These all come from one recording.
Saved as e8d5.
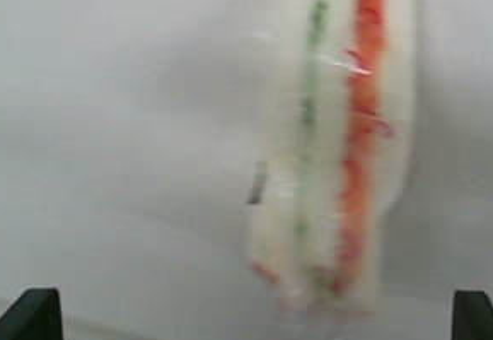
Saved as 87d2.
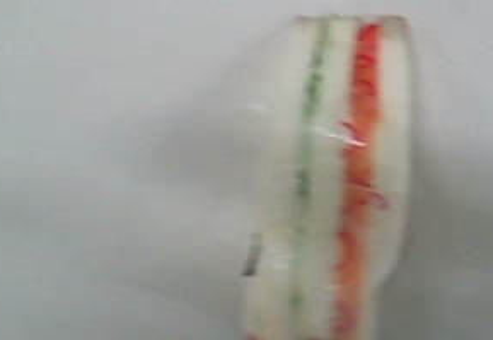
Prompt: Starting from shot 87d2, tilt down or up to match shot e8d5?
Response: down

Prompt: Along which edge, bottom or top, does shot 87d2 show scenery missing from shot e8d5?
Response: top

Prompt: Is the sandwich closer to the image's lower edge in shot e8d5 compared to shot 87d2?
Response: no

